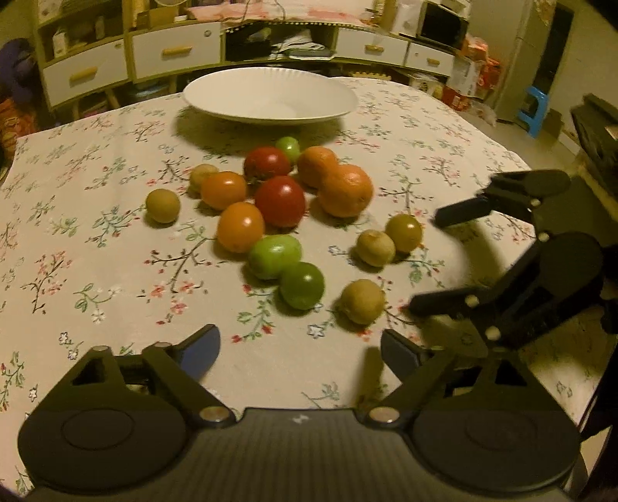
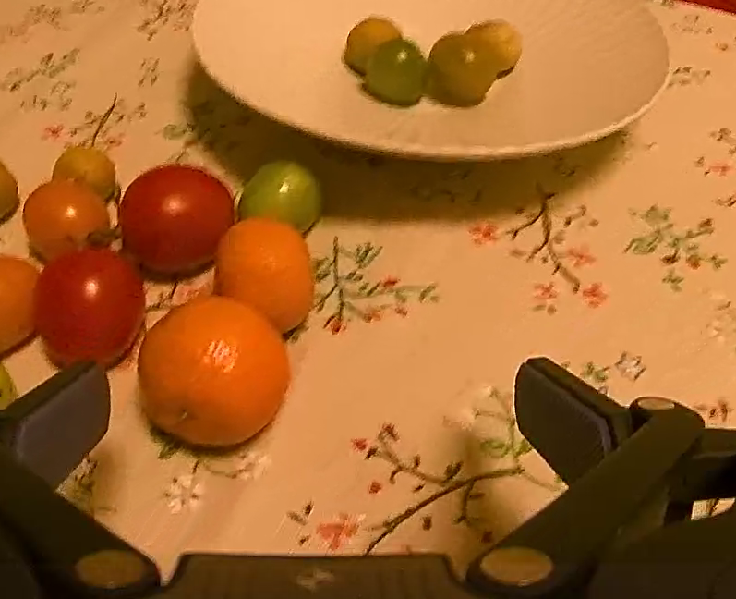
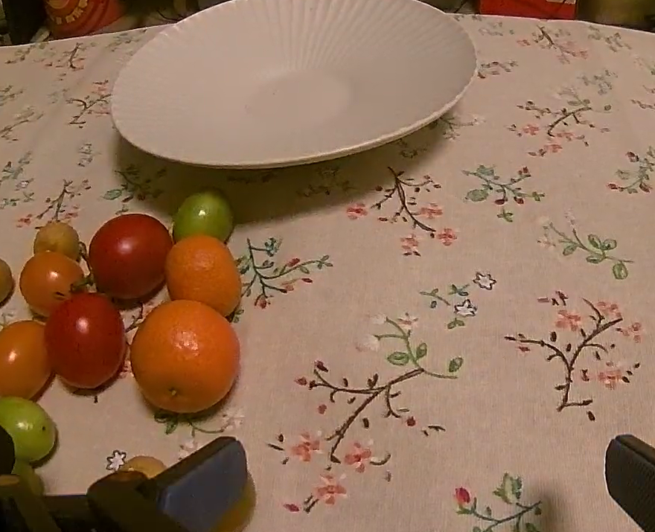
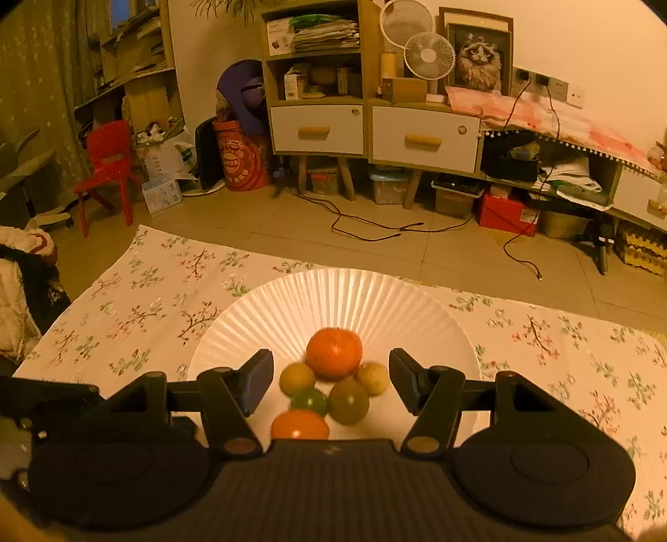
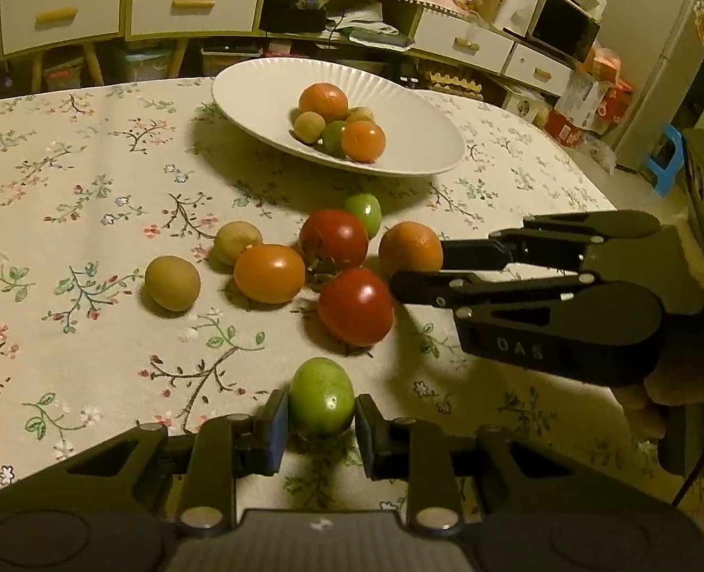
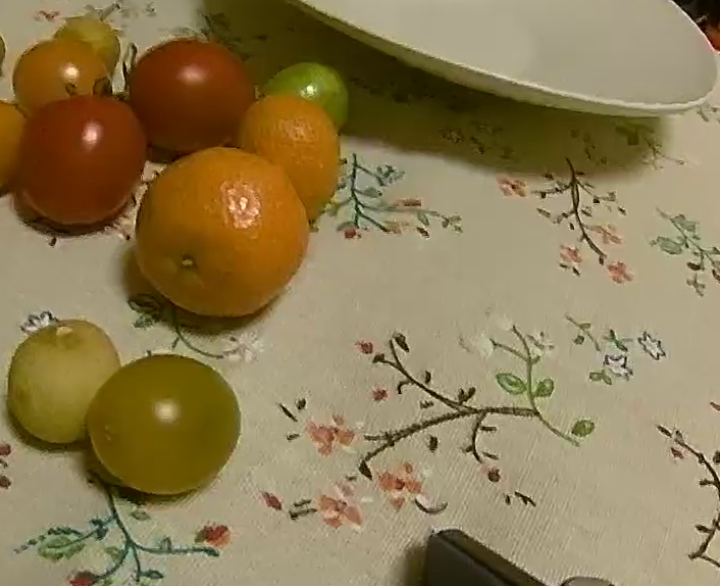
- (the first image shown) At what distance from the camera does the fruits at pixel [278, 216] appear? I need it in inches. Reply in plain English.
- Somewhere near 7.8 inches.
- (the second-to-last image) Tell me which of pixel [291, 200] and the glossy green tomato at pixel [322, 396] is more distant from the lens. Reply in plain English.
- Pixel [291, 200] sits farther back.
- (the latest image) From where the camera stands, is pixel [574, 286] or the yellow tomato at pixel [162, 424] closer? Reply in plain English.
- It's the yellow tomato at pixel [162, 424].
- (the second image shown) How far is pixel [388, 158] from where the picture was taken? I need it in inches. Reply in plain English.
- About 10.7 inches.
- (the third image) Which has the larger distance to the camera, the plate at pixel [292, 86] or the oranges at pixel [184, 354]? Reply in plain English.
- That's the plate.
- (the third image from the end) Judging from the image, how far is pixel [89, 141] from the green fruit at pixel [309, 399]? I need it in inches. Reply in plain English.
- ~70.9 inches
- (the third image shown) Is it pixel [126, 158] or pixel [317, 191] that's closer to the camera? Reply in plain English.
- That would be pixel [317, 191].
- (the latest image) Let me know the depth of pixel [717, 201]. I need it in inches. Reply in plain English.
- Depth: 11.1 inches.
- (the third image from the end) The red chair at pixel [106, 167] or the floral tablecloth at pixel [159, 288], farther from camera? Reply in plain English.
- The red chair lies farther out.
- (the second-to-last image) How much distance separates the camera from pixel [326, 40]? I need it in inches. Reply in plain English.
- Somewhere near 43.0 inches.
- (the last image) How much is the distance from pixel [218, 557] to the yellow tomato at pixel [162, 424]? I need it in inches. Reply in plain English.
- About 1.2 inches, straight-line.
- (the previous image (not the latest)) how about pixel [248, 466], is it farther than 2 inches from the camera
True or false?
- true
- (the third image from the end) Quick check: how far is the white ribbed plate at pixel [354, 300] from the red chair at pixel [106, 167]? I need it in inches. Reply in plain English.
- I'd say 64.5 inches.
